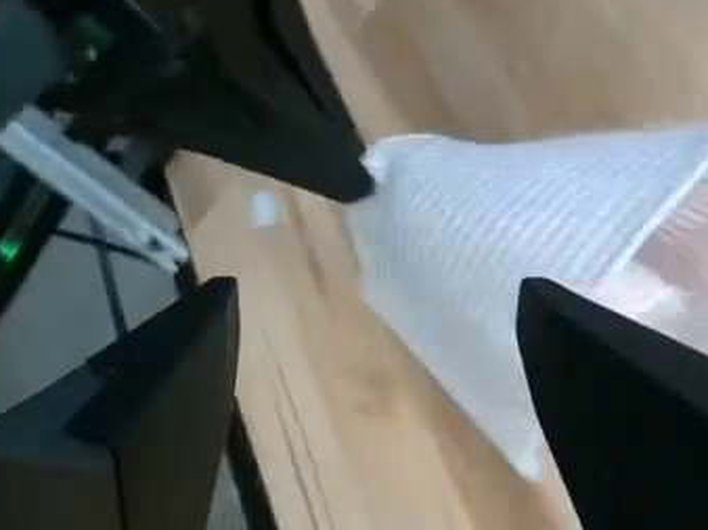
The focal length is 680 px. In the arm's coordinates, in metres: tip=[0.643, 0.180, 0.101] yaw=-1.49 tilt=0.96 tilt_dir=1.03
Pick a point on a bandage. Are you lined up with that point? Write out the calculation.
Bandage: at (686, 271)
Spot straight below the gripper: (657, 298)
Error right in the picture ≈ 0.006 m
Error up in the picture ≈ 0.008 m
Picture right, in the arm's axes = (cos(yaw), sin(yaw)) = (cos(-1.49), sin(-1.49)) = (0.081, -0.997)
Picture up, in the arm's axes = (-sin(yaw), cos(yaw)) = (0.997, 0.081)
Move = error right × picture right + error up × picture up = 0.006 × (0.081, -0.997) + 0.008 × (0.997, 0.081) = (0.008, -0.005) m
Target = tip + move = (0.643, 0.180) + (0.008, -0.005) = (0.651, 0.175) m
Distance to move = √(0.008² + (-0.005)²) = 0.009 m
Lined up (within 0.02 m)? 0.009 < 0.02, so yes
